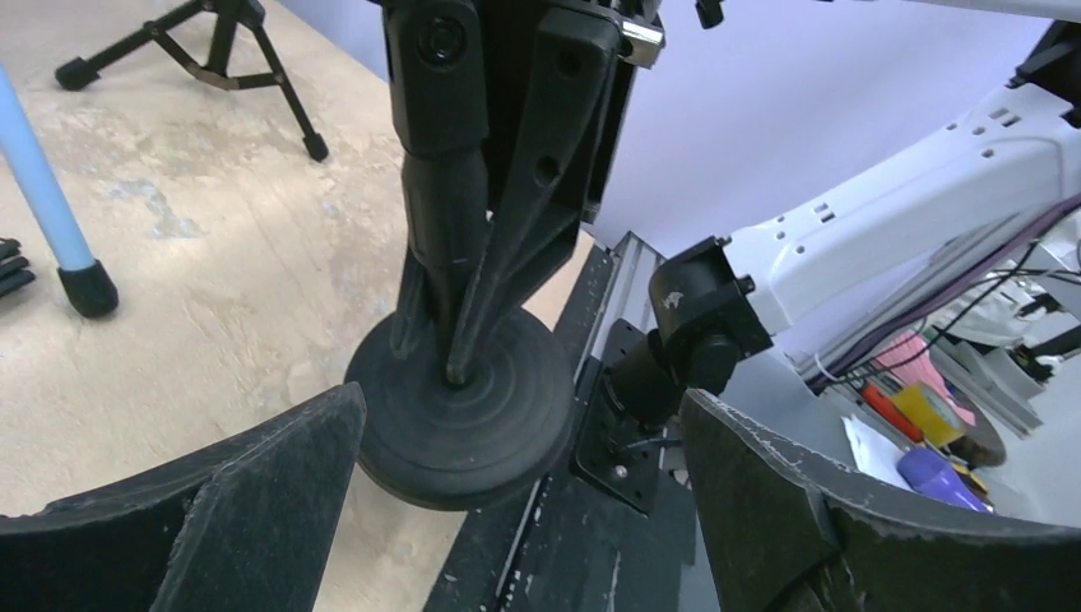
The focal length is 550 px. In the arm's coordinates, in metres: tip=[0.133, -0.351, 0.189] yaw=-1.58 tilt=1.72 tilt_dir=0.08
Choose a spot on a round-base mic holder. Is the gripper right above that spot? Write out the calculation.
Round-base mic holder: at (463, 443)
Spot straight below the gripper: below the picture
Error right in the picture ~ 0.017 m
Error up in the picture ~ 0.047 m
Picture right, in the arm's axes = (cos(yaw), sin(yaw)) = (cos(-1.58), sin(-1.58)) = (-0.009, -1.000)
Picture up, in the arm's axes = (-sin(yaw), cos(yaw)) = (1.000, -0.009)
Move = error right * picture right + error up * picture up = 0.017 * (-0.009, -1.000) + 0.047 * (1.000, -0.009) = (0.047, -0.017) m
New position = tip + move = (0.133, -0.351) + (0.047, -0.017) = (0.180, -0.368) m
Distance to move = sqrt(0.047**2 + (-0.017)**2) = 0.050 m
Lined up (within 0.02 m)? 0.050 >= 0.02, so no
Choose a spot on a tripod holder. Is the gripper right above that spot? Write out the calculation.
Tripod holder: at (84, 69)
Spot straight below the gripper: below the picture
Error right in the picture ~ -0.263 m
Error up in the picture ~ 0.281 m
Picture right, in the arm's axes = (cos(yaw), sin(yaw)) = (cos(-1.58), sin(-1.58)) = (-0.009, -1.000)
Picture up, in the arm's axes = (-sin(yaw), cos(yaw)) = (1.000, -0.009)
Move = error right * picture right + error up * picture up = -0.263 * (-0.009, -1.000) + 0.281 * (1.000, -0.009) = (0.283, 0.260) m
New position = tip + move = (0.133, -0.351) + (0.283, 0.260) = (0.416, -0.091) m
Distance to move = sqrt(0.283**2 + 0.260**2) = 0.384 m
Lined up (within 0.02 m)? 0.384 >= 0.02, so no
